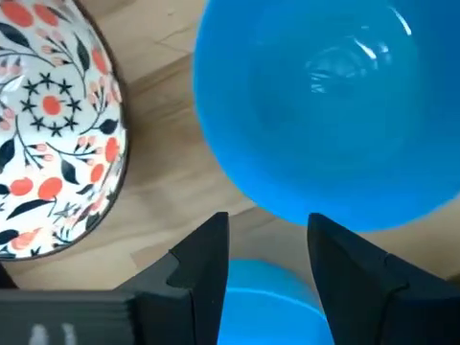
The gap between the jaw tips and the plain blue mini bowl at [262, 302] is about 10.2 cm.
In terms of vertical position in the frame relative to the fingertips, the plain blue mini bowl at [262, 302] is further down.
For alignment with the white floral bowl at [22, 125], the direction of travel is left.
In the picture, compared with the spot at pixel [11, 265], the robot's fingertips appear higher.
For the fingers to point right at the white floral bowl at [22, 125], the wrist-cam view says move up.
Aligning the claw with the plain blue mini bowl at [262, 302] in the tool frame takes 0.1 cm to the right and 8.4 cm down.
